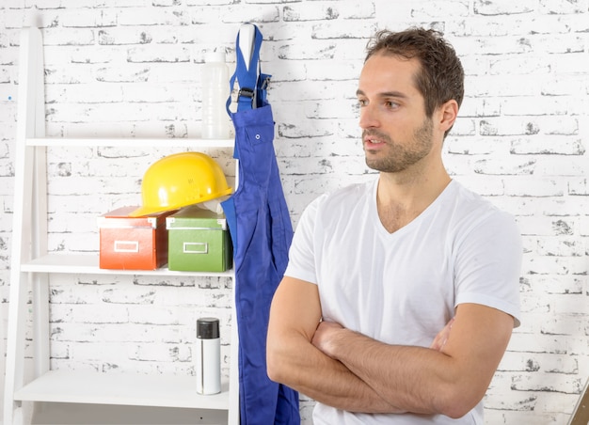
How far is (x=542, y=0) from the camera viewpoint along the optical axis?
299 cm

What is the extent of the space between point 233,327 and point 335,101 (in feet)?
3.27

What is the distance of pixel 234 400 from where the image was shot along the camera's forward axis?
2.93m

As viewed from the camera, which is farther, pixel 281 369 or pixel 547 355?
pixel 547 355

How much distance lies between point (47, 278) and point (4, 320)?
28 cm

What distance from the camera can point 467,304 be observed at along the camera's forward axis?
5.59 ft

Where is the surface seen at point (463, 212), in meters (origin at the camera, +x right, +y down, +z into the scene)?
(0.40, 0.00, 1.82)

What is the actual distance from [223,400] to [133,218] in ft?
2.57

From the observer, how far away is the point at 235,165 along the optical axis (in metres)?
3.20

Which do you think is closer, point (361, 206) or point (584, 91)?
point (361, 206)

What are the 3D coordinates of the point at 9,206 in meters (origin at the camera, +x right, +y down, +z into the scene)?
(-1.23, -0.03, 3.32)

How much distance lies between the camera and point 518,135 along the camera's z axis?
305 cm

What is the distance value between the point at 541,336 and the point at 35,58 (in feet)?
7.72

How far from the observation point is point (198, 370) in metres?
3.03

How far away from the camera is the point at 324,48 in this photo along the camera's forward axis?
312cm

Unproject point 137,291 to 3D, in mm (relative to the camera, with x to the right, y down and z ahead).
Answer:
(-674, 342, 3311)

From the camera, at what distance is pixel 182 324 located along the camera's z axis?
130 inches

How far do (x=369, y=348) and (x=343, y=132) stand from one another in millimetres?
1542

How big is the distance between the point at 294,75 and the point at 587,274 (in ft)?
4.66

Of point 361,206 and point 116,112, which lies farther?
point 116,112

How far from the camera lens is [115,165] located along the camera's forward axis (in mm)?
3270
